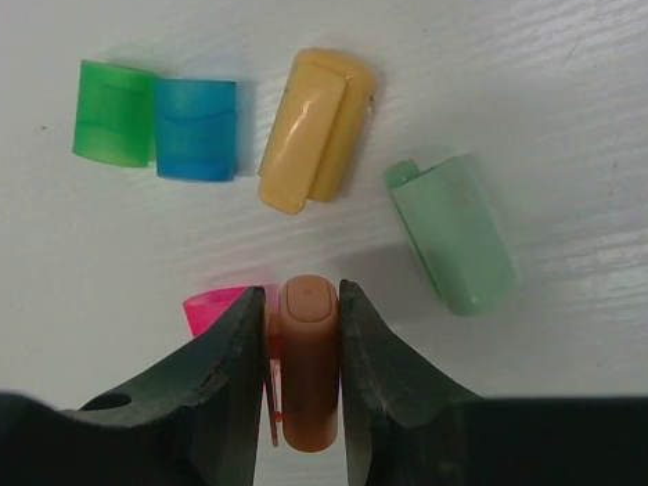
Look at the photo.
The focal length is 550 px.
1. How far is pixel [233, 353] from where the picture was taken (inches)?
3.8
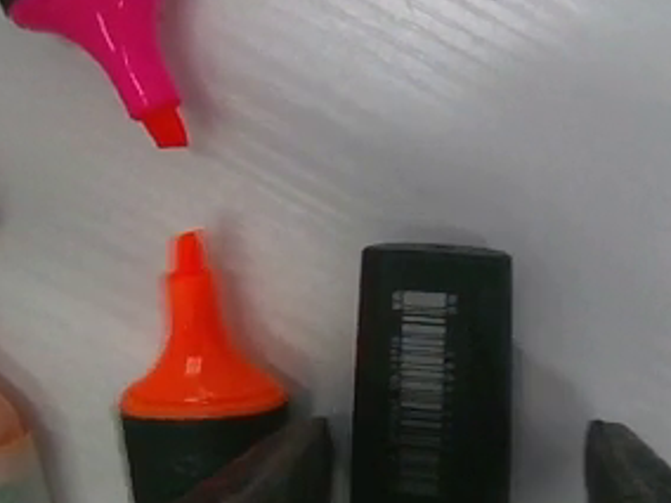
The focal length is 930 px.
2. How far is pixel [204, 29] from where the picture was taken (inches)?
5.9
